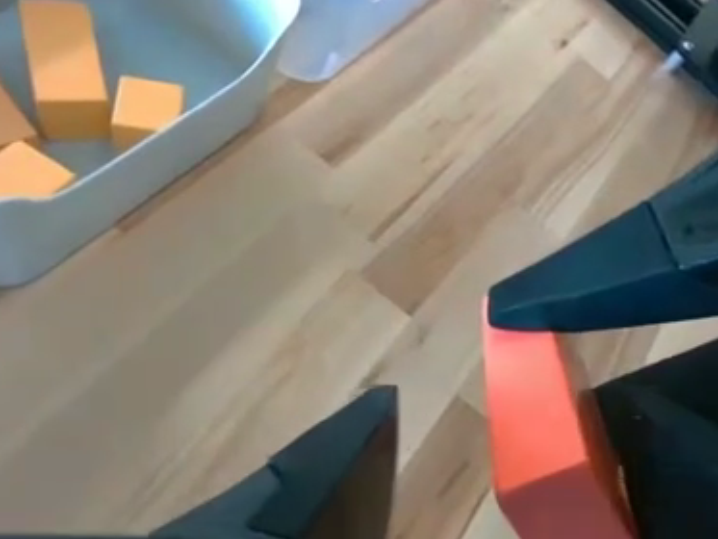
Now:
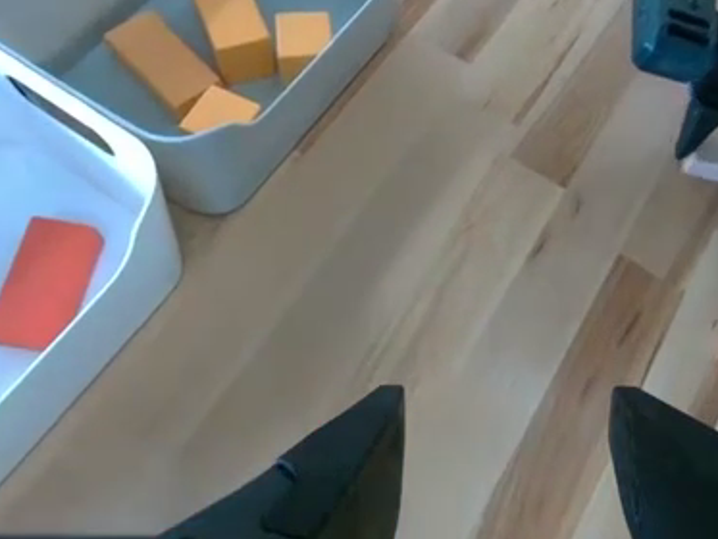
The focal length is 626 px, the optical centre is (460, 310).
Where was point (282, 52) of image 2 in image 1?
[117, 120]
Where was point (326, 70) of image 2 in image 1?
[166, 148]
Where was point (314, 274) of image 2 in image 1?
[103, 375]
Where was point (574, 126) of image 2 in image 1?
[433, 251]
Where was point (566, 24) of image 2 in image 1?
[443, 146]
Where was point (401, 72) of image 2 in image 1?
[258, 162]
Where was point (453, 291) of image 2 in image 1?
[267, 415]
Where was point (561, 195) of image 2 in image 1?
[405, 323]
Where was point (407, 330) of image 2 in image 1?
[203, 455]
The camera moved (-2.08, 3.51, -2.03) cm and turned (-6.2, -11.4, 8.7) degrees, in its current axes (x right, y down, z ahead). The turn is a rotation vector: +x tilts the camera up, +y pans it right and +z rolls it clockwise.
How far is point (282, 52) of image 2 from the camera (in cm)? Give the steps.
Same point in image 1: (117, 120)
Lens distortion: small
Corrected for the turn = (117, 120) rotated by (6.2, 11.4, -8.7) degrees = (229, 107)
Disparity in y = 107 − 52 = 55 px
Pixels from centre = 107 − 310 = -203 px
Depth = (focal length × move down − pixels from centre × move ahead) / disparity = (626 × 3.51 − (-203) × (-2.03)) / 55 = (2197.26 − 412.09) / 55 = 1785.17 / 55 = 32.5 cm
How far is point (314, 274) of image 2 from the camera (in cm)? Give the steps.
Same point in image 1: (103, 375)
Lens distortion: small
Corrected for the turn = (103, 375) rotated by (6.2, 11.4, -8.7) degrees = (262, 344)
Disparity in y = 344 − 274 = 70 px
Pixels from centre = 344 − 310 = 34 px
Depth = (focal length × move down − pixels from centre × move ahead) / disparity = (626 × 3.51 − 34 × (-2.03)) / 70 = (2197.26 − (-69.02)) / 70 = 2266.28 / 70 = 32.4 cm
